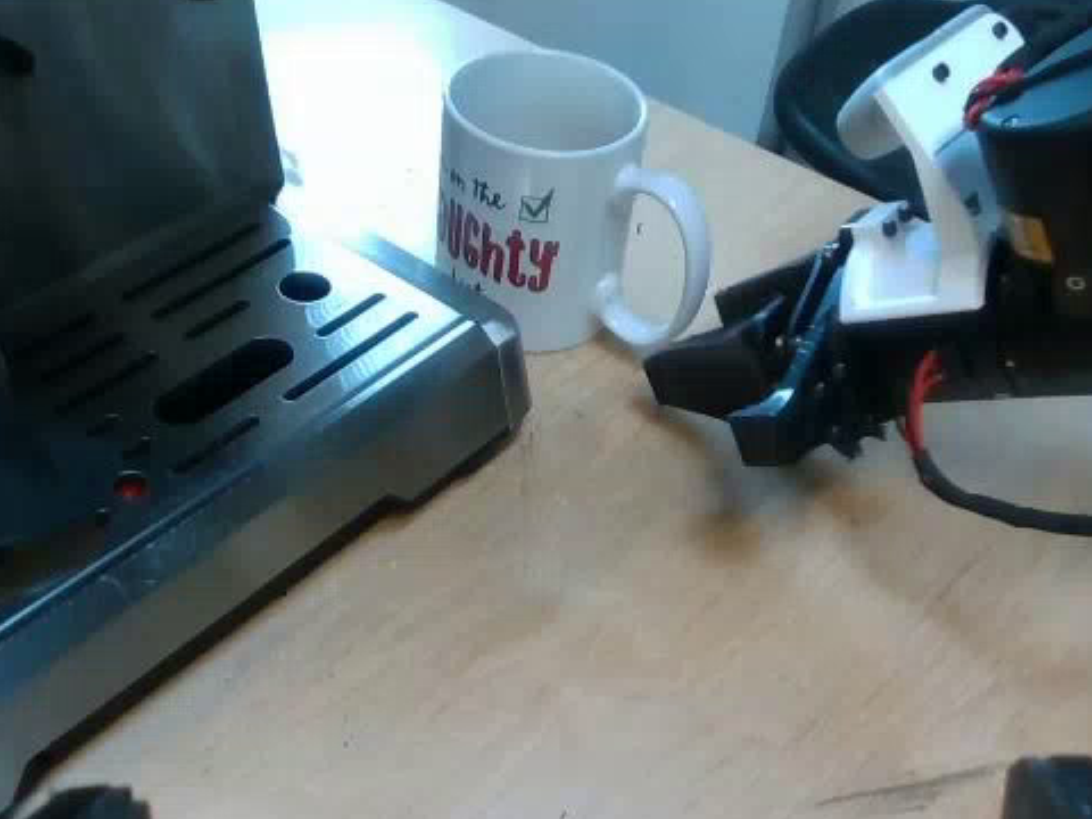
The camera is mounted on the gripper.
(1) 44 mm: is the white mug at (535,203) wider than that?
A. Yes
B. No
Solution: A.
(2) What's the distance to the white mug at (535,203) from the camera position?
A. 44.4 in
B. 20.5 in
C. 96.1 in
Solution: B.
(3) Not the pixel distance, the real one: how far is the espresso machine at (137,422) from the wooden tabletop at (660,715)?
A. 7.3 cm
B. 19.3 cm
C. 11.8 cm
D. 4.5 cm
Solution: B.
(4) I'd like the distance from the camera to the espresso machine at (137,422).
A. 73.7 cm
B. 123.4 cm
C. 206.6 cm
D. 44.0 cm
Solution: D.
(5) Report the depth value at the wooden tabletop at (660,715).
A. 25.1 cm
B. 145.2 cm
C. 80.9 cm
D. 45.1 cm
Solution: D.
